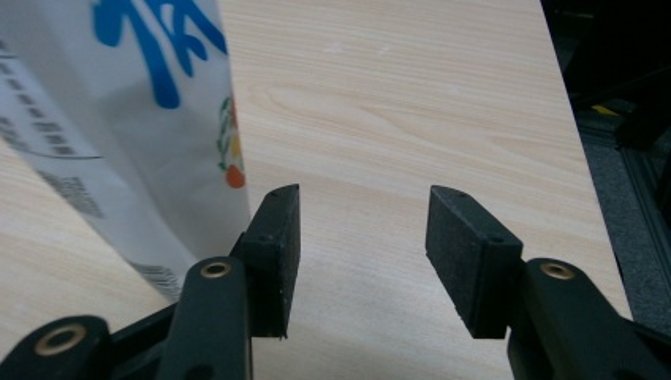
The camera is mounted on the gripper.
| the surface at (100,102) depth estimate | 7 centimetres. |
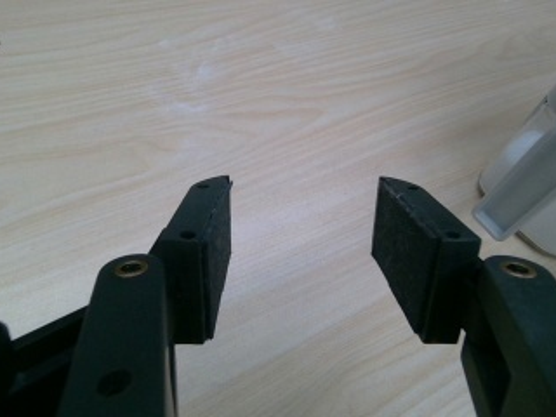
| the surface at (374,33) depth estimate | 34 centimetres. |
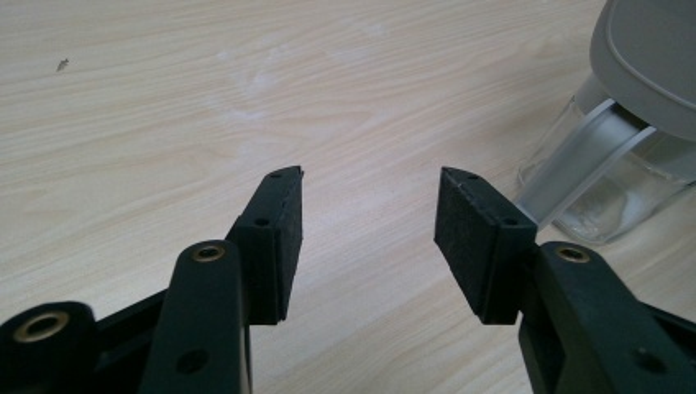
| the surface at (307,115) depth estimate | 26 centimetres. |
